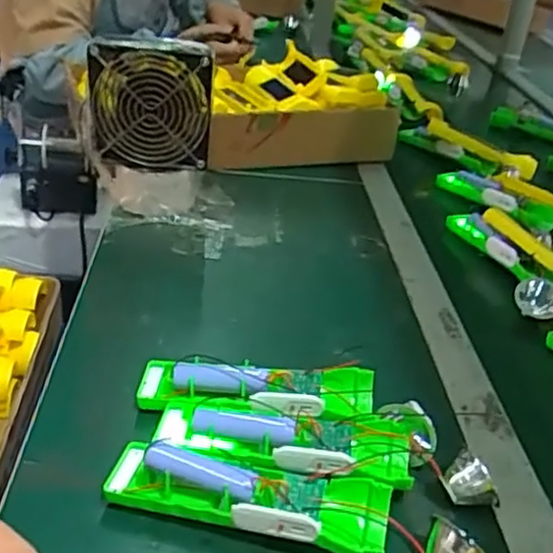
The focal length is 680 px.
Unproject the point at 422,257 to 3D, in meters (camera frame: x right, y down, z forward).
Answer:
(0.154, -0.020, 0.723)

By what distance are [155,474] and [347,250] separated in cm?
36.0

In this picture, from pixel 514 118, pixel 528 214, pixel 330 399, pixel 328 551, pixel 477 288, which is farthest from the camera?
pixel 514 118

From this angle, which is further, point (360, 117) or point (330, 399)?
point (360, 117)

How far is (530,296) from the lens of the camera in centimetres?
64.0

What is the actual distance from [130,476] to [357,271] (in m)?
0.335

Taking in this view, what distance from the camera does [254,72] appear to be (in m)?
0.968

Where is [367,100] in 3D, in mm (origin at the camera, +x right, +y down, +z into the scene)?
(119, -231, 901)

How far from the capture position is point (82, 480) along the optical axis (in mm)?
414

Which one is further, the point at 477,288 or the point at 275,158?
the point at 275,158

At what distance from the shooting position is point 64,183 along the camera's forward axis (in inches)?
41.43

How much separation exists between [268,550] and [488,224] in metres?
0.482

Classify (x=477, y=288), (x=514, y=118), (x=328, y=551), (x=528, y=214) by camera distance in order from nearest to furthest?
1. (x=328, y=551)
2. (x=477, y=288)
3. (x=528, y=214)
4. (x=514, y=118)

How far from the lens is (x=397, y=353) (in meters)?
0.570

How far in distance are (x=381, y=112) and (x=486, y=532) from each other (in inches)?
24.17

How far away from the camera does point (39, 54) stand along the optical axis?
3.491ft

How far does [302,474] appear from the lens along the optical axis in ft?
1.350

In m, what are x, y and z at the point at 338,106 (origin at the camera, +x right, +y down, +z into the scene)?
(0.079, -0.215, 0.868)

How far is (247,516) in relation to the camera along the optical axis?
0.377 meters

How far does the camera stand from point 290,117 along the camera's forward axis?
0.841 metres

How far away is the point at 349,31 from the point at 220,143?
1044 millimetres

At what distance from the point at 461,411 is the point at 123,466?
10.03 inches
